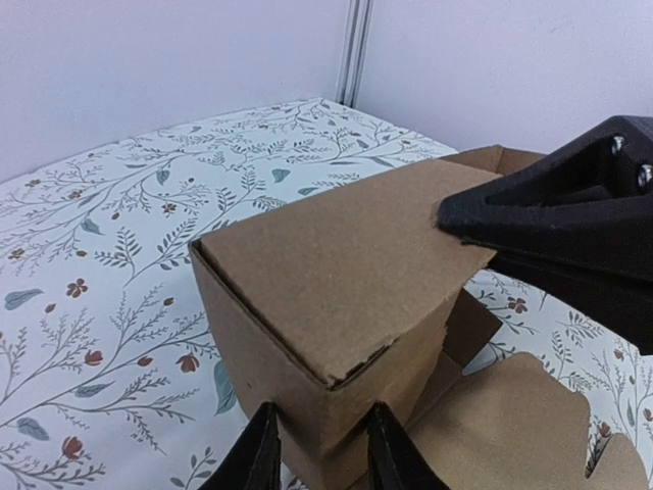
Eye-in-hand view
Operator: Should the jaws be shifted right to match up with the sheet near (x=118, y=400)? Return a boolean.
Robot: false
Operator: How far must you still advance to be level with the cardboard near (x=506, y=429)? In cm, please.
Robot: 3 cm from the fingertips.
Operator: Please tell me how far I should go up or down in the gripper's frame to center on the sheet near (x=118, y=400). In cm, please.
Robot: The gripper should go 5 cm down.
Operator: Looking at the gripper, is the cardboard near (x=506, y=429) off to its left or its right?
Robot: Confirmed: right.
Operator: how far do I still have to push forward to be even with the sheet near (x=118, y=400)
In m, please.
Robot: Something like 0.03 m.
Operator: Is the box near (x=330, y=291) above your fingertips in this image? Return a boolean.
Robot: True.
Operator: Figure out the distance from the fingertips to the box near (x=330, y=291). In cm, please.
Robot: About 4 cm.
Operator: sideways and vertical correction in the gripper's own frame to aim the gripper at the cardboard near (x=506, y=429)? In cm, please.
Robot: Shift 10 cm right and 7 cm down.
